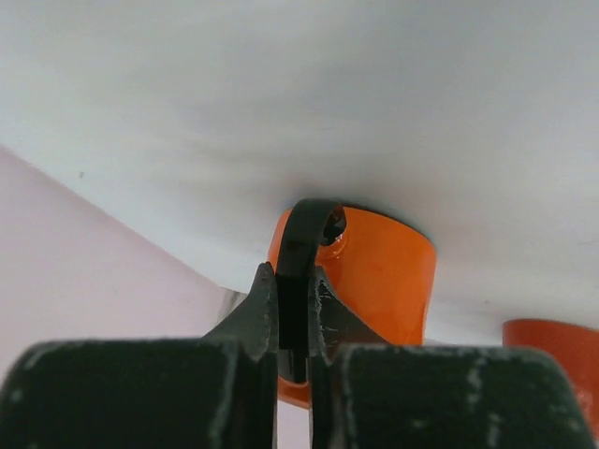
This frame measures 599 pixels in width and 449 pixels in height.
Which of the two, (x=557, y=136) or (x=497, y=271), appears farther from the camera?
(x=497, y=271)

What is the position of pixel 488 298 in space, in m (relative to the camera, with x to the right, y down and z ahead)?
(0.111, 0.043, 0.218)

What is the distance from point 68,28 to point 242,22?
76 millimetres

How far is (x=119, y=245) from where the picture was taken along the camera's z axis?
1.257 feet

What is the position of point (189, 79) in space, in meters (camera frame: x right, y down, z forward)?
(-0.042, -0.055, 0.135)

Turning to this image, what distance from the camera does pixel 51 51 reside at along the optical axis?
0.150 metres

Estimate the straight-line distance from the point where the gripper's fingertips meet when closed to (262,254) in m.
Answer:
0.157

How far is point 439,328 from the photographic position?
314 millimetres

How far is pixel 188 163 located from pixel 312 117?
0.308 ft

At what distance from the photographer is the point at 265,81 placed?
12.3cm

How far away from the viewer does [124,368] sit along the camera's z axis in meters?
0.033

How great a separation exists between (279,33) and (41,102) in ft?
0.535

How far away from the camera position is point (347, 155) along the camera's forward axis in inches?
5.63

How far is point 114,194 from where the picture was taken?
29.6 cm

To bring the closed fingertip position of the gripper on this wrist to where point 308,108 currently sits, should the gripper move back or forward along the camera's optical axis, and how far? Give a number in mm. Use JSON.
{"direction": "back", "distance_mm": 23}

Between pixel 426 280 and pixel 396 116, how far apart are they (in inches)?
3.32

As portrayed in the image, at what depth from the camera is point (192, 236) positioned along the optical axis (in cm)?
32.8

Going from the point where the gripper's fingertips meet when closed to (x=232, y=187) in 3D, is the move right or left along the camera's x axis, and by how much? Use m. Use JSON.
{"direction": "left", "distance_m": 0.038}

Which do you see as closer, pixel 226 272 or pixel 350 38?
pixel 350 38

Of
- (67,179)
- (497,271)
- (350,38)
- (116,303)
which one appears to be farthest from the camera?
(116,303)

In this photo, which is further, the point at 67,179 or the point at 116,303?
the point at 116,303

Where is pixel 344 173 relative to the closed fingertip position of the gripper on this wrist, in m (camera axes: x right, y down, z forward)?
(0.020, -0.040, 0.005)

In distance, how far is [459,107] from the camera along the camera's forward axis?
104mm

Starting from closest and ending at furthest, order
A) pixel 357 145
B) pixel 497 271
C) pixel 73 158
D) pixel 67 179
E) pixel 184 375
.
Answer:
pixel 184 375
pixel 357 145
pixel 497 271
pixel 73 158
pixel 67 179

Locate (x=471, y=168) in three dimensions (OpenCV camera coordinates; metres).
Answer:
(0.058, -0.020, 0.124)

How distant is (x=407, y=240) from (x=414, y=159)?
0.045 meters

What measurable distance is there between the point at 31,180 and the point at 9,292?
9.7 centimetres
